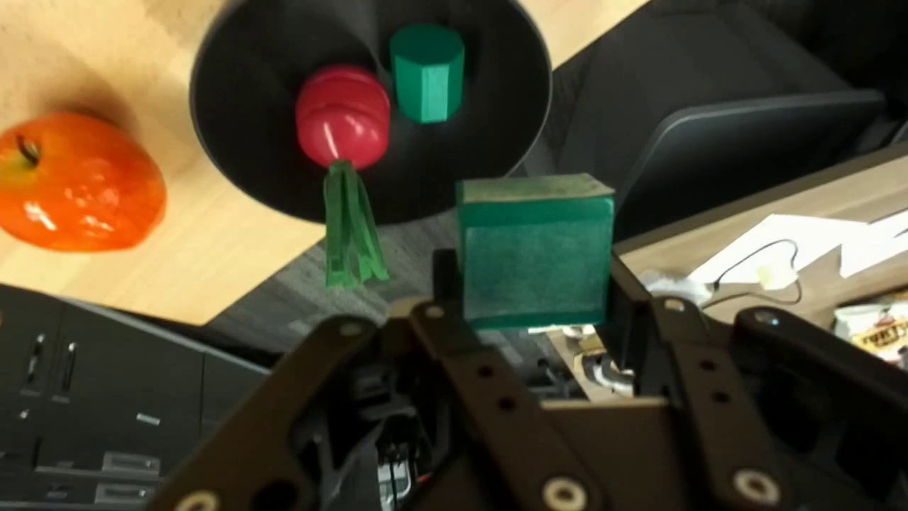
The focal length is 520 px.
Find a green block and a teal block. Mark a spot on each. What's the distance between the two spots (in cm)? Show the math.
Green block: at (427, 78), depth ≈ 27.5 cm
Teal block: at (535, 260), depth ≈ 14.9 cm
Difference across the image ≈ 10.3 cm
Depth difference = 27.5 - 14.9 = 12.6 cm
Total distance = sqrt(difference across the image^2 + depth difference^2) = sqrt(10.3^2 + 12.6^2) = 16.3 cm
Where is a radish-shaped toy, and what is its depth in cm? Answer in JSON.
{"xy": [343, 118], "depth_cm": 27.4}
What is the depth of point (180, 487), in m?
0.07
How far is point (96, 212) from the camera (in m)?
0.28
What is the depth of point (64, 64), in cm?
27.6
